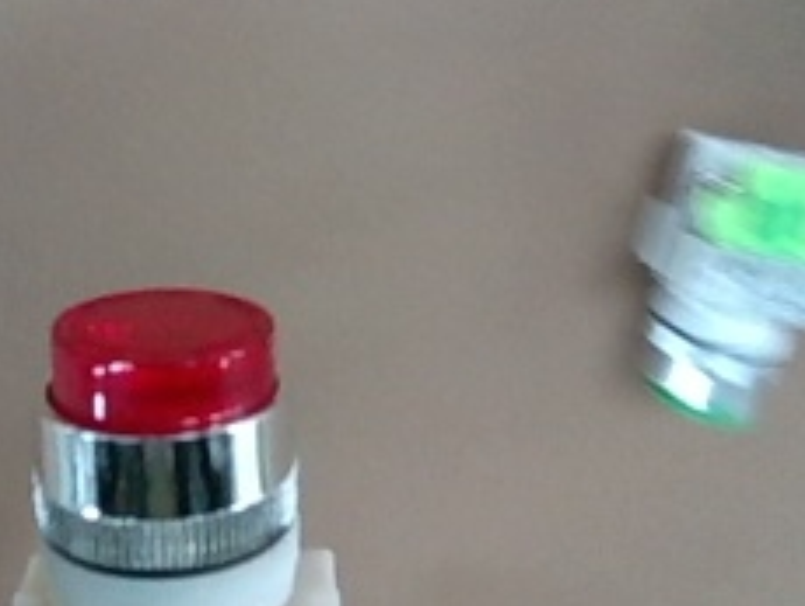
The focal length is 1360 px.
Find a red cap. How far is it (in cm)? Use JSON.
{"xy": [155, 359], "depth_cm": 13.4}
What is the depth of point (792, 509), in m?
0.352
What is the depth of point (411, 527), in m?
0.351
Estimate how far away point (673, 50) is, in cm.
31.1
